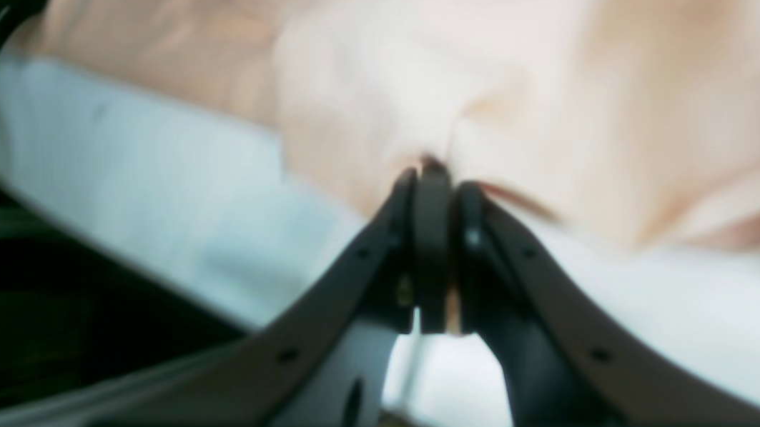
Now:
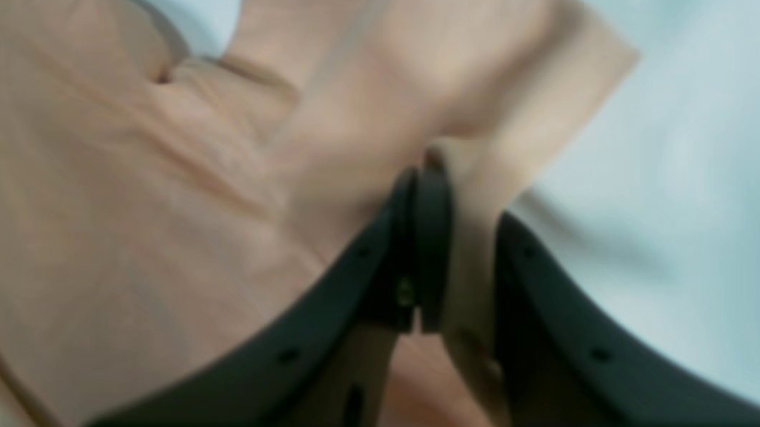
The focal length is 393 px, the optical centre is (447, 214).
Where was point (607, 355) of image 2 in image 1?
on the gripper
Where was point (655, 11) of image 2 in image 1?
out of view
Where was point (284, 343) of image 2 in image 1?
on the gripper
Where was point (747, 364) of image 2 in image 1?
out of view
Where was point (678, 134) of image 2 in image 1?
out of view
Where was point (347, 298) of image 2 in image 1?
on the gripper
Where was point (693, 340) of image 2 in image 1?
out of view
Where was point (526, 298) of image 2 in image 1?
on the gripper
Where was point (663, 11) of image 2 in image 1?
out of view
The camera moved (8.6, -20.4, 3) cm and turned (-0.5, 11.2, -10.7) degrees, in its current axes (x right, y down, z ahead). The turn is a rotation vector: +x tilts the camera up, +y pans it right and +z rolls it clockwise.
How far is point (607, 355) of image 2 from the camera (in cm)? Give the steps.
Match in image 1: it moves with the camera, so can't triangulate
Estimated depth ~ 5.8 cm
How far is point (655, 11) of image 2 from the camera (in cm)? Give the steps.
Match in image 1: out of view, so can't triangulate
Estimated depth ~ 14.9 cm
